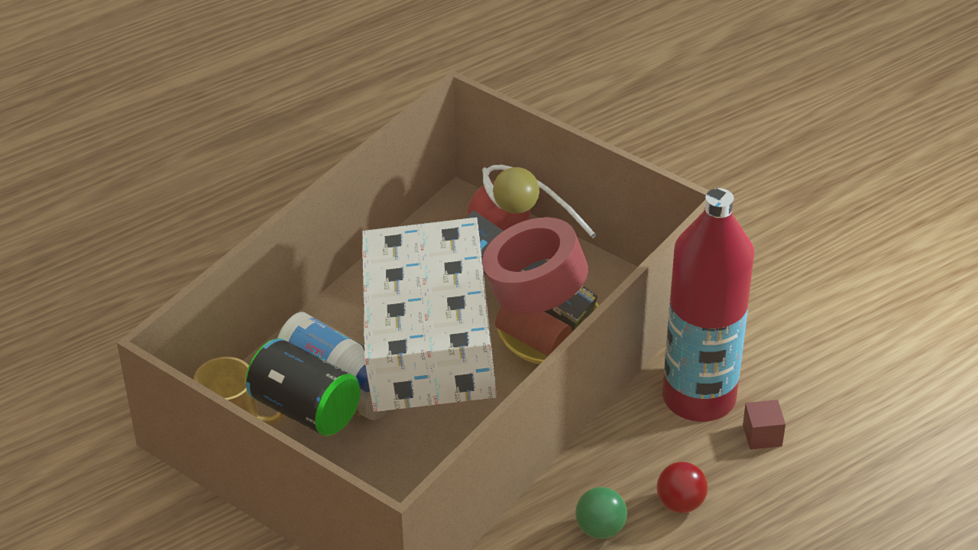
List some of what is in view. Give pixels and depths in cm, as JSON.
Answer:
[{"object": "cylinder", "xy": [533, 329], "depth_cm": 231.0}]

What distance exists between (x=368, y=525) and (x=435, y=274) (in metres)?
0.318

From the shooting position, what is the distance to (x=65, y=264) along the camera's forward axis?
8.168ft

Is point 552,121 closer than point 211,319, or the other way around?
point 211,319

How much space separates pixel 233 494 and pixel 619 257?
602 mm

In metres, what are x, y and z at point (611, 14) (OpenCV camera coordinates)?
(0.178, -0.379, 2.864)

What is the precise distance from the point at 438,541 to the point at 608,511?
191 millimetres

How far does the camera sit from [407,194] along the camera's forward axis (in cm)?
251.9

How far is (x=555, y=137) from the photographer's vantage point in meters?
2.433

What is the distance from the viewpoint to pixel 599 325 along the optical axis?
7.191 ft

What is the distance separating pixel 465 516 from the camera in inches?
83.18

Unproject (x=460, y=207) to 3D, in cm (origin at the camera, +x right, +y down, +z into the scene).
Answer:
(-3.7, -8.8, 256.0)

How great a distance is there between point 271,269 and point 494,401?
12.08 inches

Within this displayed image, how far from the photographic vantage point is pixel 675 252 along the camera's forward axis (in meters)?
2.159

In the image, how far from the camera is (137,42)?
2.822m

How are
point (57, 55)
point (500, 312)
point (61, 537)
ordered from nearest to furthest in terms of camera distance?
point (61, 537) < point (500, 312) < point (57, 55)

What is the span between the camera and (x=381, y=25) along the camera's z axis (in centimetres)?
284.8

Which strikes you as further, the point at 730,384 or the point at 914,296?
the point at 914,296
